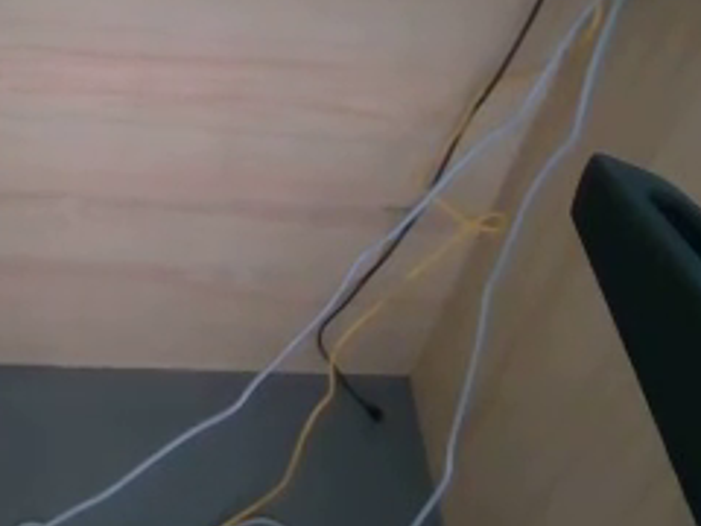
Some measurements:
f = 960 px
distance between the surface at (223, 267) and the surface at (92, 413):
10.8in.
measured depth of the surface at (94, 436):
47.9in.
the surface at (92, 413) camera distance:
48.5in.
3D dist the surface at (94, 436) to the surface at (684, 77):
31.1in.
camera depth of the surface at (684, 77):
33.2in.
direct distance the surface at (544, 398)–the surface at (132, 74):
20.6in.
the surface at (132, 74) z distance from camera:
36.2in.
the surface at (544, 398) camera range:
40.9in.
